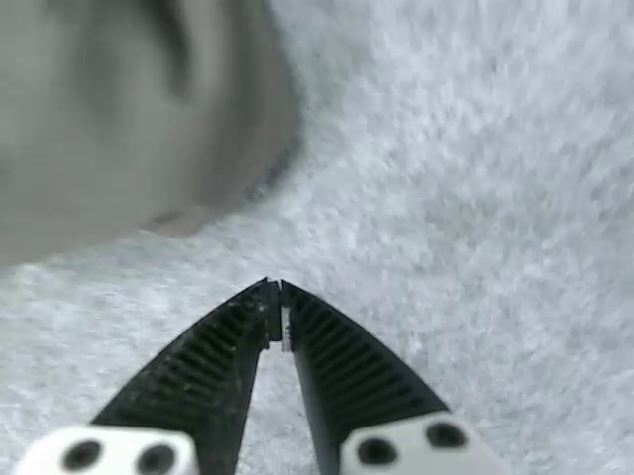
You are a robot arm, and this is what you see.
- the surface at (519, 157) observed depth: 16.7 centimeters
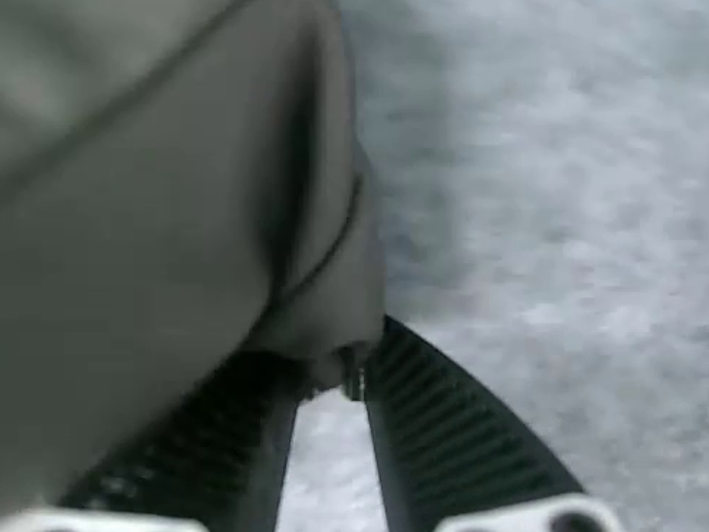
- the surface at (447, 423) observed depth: 9.9 centimeters
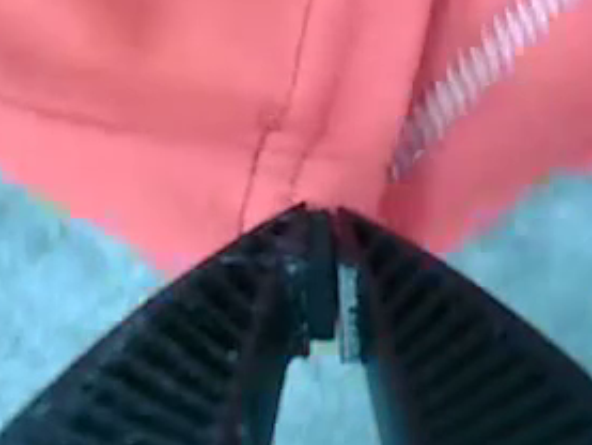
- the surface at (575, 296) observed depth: 20.9 centimeters
